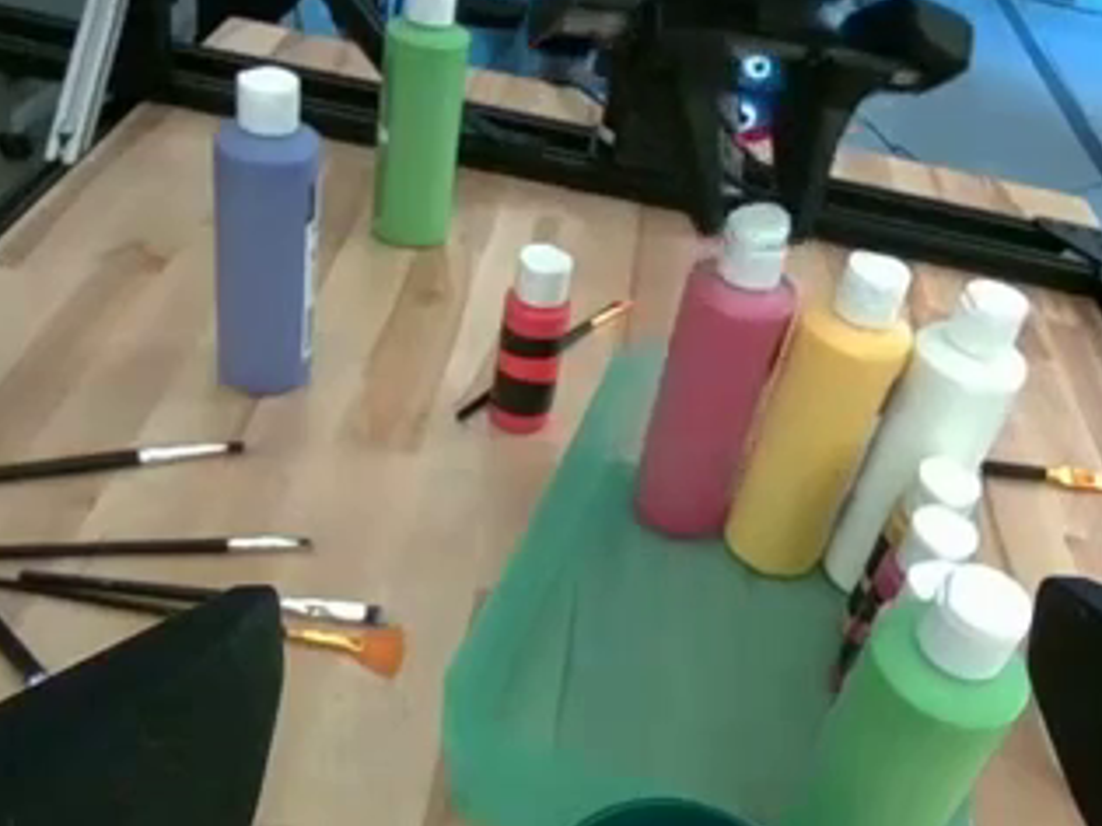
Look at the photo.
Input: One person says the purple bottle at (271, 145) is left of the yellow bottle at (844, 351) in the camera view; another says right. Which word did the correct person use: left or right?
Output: left
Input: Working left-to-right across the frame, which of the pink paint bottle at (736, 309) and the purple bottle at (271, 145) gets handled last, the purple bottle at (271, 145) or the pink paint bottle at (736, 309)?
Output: the pink paint bottle
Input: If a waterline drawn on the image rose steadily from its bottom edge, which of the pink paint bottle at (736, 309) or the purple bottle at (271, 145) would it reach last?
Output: the purple bottle
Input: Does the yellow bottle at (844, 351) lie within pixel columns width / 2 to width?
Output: yes
